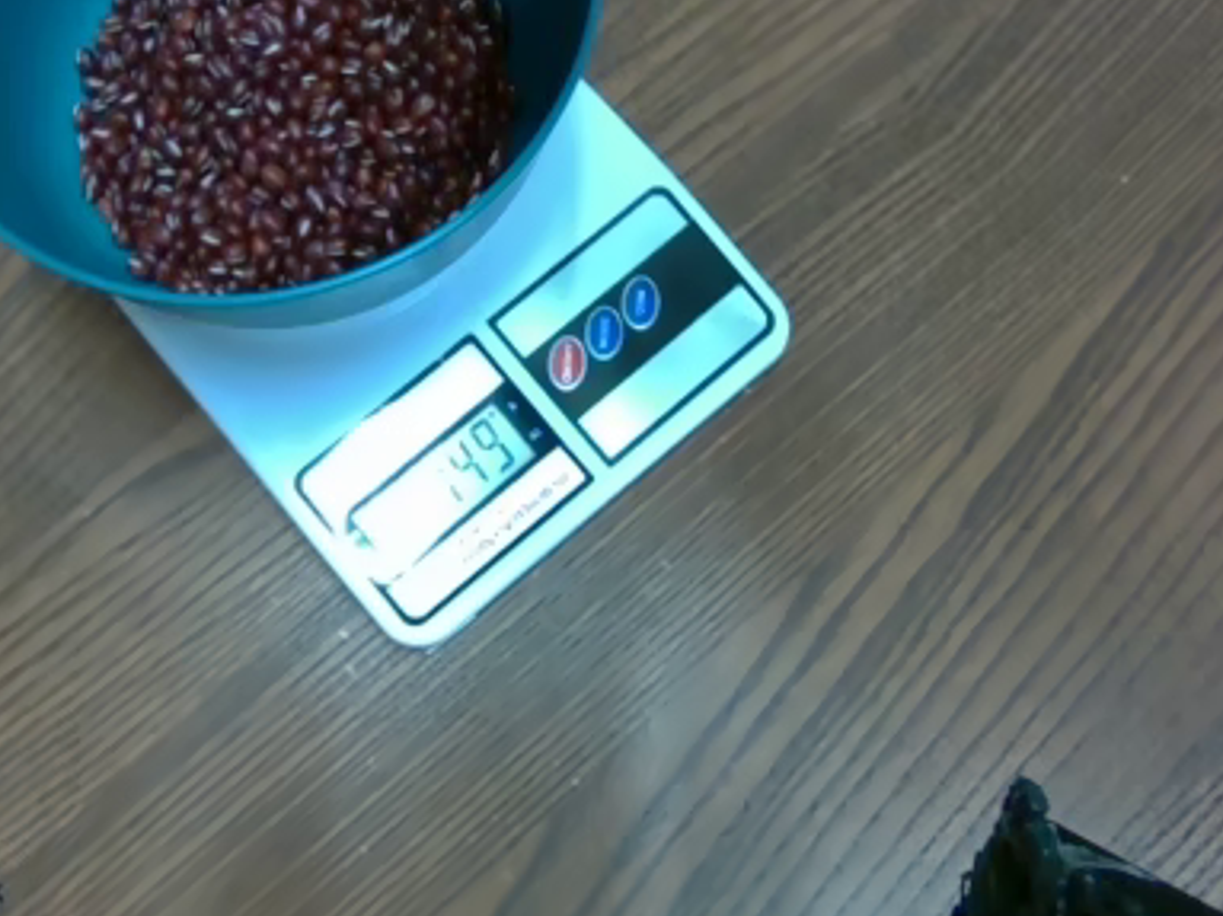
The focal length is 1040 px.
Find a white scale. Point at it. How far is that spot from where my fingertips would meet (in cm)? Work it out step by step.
Where the fingertips would meet: pixel (481, 861), depth ≈ 9.5 cm
White scale: pixel (442, 426), depth ≈ 29.9 cm
Forward = object depth − fingertip depth = 29.9 − 9.5 = 20.4 cm
Right of the fingertips ≈ -1.3 cm
Down from the fingertips ≈ -5.4 cm
Straight-line distance = √(forward² + right² + down²) = √(20.4² + (-1.3)² + (-5.4)²) = 21.1 cm
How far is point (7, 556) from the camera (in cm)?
31.2
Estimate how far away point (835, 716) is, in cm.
30.0
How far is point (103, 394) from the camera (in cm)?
32.2
